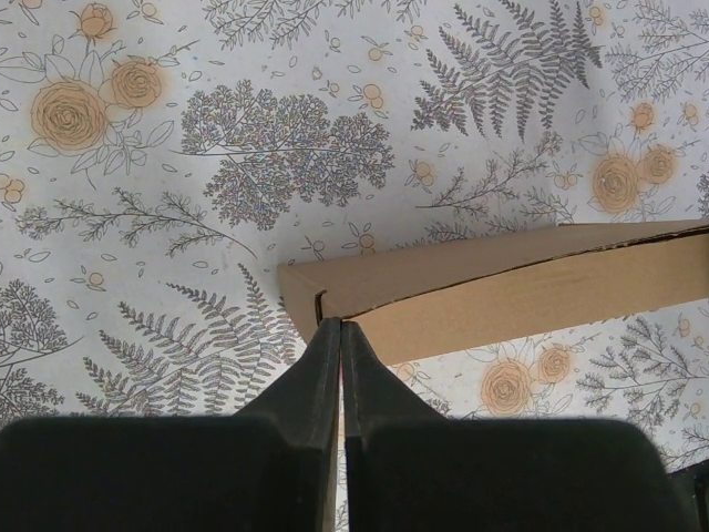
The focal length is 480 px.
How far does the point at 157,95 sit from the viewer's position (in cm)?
27.7

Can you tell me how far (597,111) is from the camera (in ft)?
1.14

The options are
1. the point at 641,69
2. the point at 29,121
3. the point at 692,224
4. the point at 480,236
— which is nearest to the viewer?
the point at 692,224

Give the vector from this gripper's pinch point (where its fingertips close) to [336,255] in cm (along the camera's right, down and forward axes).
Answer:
(-0.9, -2.7, 15.7)

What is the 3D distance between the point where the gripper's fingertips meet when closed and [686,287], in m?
0.16

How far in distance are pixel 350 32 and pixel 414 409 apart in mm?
281

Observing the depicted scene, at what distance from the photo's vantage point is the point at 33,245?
0.867 ft

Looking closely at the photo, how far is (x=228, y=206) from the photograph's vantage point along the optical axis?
28.9 centimetres

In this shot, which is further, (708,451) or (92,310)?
(708,451)

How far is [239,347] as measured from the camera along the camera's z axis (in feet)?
0.96

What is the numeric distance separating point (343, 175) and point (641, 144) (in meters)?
0.23

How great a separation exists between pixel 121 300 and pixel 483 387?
0.24 m

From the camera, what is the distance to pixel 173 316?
28.4 cm

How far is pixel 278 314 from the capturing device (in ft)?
0.98

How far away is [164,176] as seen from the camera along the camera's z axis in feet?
0.92

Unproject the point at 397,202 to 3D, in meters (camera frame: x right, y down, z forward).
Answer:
(0.028, -0.042, 0.314)

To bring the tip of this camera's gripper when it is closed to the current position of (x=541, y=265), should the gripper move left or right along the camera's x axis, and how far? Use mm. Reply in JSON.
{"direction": "right", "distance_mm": 74}

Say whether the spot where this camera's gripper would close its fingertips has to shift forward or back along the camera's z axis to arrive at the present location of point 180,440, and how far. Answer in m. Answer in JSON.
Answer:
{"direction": "back", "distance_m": 0.117}

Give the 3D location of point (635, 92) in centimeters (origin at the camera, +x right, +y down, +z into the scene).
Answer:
(21.0, -13.0, 35.6)

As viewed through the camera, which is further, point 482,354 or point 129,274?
point 482,354

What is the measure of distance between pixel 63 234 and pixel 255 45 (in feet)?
0.52

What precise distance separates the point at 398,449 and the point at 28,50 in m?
0.32

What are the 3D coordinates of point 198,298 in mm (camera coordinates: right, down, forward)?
(-94, 20, 287)

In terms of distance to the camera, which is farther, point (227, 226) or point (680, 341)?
point (680, 341)

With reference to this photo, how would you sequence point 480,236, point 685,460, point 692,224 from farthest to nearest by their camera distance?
point 685,460 > point 480,236 > point 692,224

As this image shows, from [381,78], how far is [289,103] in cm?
6.3

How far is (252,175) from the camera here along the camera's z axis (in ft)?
0.96
